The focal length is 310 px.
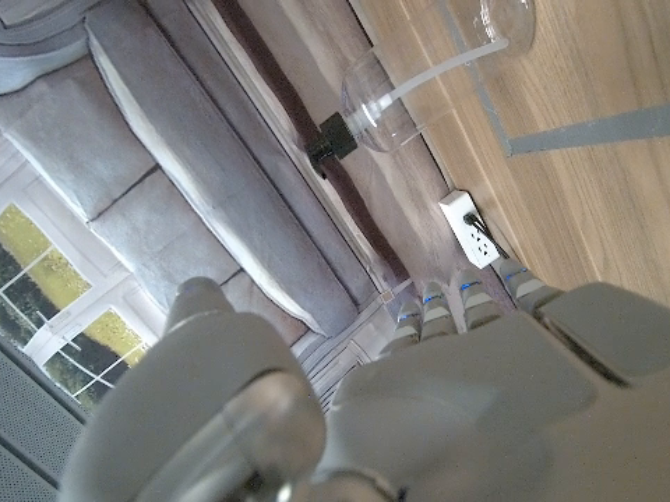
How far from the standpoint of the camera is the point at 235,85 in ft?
1.705

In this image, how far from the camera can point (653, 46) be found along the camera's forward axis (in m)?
0.148

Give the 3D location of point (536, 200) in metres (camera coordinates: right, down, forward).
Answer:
(0.236, -0.055, 0.337)

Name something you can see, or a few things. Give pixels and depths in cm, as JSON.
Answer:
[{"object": "bottle", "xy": [399, 102], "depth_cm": 23.7}, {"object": "strip", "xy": [471, 232], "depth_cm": 57.1}]

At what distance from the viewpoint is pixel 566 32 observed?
0.193 metres

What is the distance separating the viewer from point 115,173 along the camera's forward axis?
51.8 cm

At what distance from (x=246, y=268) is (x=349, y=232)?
190 millimetres

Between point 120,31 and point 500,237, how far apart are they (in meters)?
0.653

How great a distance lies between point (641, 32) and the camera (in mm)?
150

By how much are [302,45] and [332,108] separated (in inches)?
3.94

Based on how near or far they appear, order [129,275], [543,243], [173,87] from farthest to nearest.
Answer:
[129,275] > [173,87] > [543,243]

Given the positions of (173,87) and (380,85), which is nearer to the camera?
(380,85)

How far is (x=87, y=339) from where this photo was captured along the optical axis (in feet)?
1.912

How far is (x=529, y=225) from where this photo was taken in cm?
39.1

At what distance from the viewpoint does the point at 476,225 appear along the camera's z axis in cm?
54.3

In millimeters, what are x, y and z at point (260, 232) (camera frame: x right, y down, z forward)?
(-123, -28, 548)

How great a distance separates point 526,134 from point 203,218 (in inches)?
18.71
